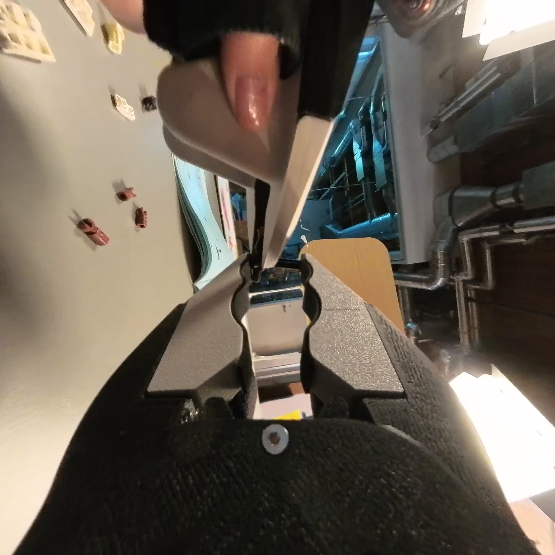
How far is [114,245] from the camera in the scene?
133 millimetres

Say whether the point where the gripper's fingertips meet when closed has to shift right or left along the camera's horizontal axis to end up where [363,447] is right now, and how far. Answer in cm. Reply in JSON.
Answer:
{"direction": "right", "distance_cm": 1.8}

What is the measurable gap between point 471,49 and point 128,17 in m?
3.824

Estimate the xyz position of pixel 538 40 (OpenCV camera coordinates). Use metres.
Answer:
(0.739, -0.671, 0.660)

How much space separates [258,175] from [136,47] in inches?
8.34

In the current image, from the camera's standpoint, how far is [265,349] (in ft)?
14.028

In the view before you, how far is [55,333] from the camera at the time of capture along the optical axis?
9.2 cm

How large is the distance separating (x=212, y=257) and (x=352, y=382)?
21.7 cm

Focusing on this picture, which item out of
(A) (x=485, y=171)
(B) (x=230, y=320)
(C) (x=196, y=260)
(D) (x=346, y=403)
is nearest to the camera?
(D) (x=346, y=403)

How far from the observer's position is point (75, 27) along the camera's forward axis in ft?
0.407

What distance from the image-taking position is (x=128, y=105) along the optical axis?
0.161 metres

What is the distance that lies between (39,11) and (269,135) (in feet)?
0.401

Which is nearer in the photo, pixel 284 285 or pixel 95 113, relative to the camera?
pixel 95 113

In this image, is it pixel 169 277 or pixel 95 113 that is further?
pixel 169 277

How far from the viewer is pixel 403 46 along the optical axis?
2.667m

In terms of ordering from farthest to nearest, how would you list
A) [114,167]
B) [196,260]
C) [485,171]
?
[485,171] → [196,260] → [114,167]

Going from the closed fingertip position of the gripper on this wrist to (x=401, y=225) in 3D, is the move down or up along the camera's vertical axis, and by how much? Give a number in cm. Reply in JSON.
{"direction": "up", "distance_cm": 63.3}

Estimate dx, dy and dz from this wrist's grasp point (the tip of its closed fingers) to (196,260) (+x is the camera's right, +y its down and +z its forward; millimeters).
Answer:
(-95, -6, 122)

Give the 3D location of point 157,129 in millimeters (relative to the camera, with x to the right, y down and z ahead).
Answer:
(-110, -137, 214)

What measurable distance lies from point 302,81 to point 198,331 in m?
0.090

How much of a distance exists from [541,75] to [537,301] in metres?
1.806

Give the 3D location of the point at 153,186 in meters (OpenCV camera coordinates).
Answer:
(-0.101, -0.074, 0.189)

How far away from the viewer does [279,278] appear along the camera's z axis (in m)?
4.588

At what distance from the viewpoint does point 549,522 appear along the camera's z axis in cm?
254.5

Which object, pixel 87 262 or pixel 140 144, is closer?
pixel 87 262

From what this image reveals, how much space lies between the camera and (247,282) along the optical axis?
0.425 ft

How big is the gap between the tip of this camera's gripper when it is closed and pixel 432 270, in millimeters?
3185
